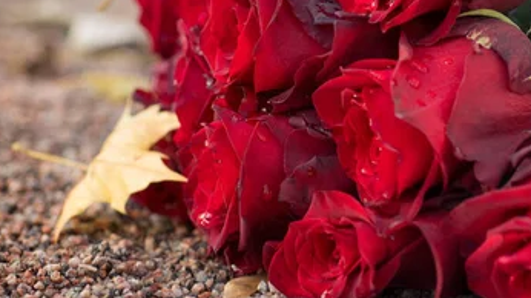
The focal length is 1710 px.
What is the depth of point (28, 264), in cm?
47.9
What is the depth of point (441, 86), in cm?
41.2
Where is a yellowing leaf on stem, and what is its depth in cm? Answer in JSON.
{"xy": [120, 165], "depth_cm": 50.0}
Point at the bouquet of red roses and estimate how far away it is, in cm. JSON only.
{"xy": [399, 85], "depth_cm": 41.0}
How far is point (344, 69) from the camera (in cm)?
42.4
